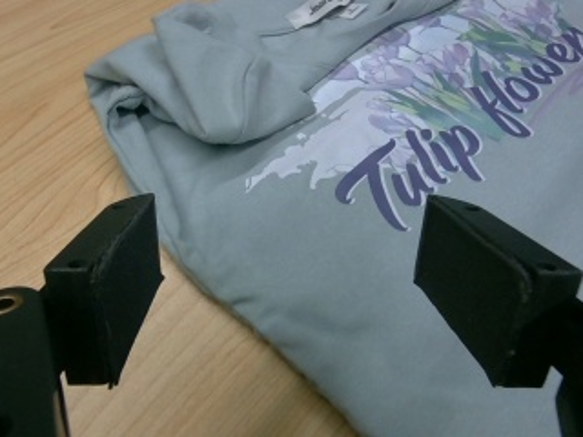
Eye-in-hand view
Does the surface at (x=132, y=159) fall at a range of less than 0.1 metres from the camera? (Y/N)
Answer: N
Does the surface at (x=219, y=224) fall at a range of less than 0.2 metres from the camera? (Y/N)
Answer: Y
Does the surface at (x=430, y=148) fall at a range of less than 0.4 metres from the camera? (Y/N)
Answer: Y
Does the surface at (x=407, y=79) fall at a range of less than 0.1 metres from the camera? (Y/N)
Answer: N
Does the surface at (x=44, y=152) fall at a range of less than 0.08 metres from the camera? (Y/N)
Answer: N
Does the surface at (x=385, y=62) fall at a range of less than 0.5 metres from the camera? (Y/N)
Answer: Y
